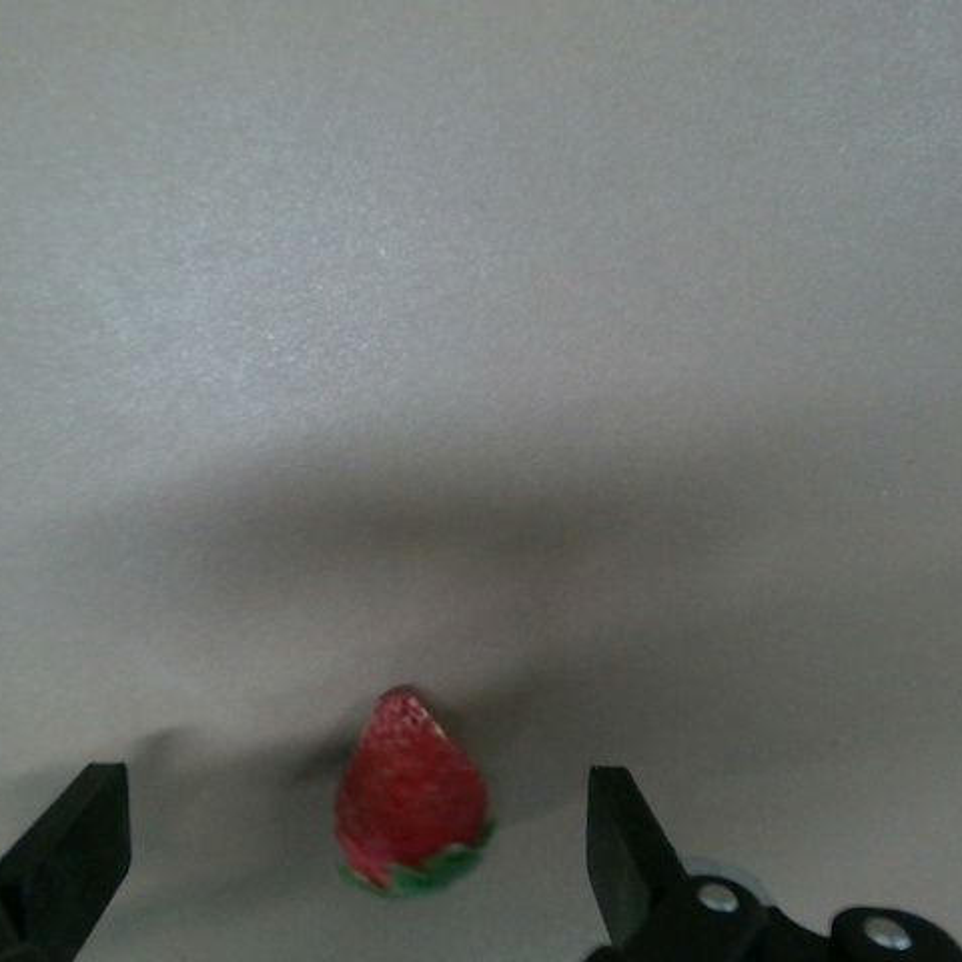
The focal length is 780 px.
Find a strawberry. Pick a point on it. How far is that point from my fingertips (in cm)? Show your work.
Where the fingertips would meet: pixel (360, 783), depth ≈ 16.4 cm
Strawberry: pixel (413, 830), depth ≈ 14.2 cm
Forward = object depth - fingertip depth = 14.2 - 16.4 = -2.2 cm
Right of the fingertips ≈ 1.1 cm
Down from the fingertips ≈ 0.0 cm
Total distance = √(forward² + right² + down²) = √((-2.2)² + 1.1² + 0.0²) = 2.5 cm
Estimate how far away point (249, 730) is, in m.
0.161
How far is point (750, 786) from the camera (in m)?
0.167
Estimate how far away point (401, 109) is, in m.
0.151
